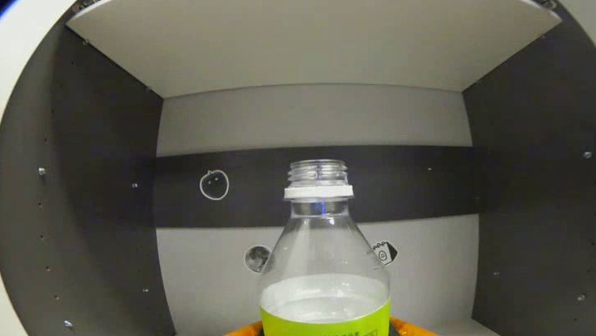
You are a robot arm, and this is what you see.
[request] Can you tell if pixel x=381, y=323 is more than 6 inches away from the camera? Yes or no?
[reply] no
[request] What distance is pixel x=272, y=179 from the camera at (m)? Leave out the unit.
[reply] 0.335
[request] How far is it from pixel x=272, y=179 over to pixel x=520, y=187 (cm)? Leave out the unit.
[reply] 31.5
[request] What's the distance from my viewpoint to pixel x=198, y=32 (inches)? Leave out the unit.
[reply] 9.4
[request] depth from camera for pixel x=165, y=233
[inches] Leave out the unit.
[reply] 12.7
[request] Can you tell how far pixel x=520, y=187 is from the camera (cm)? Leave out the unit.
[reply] 23.5
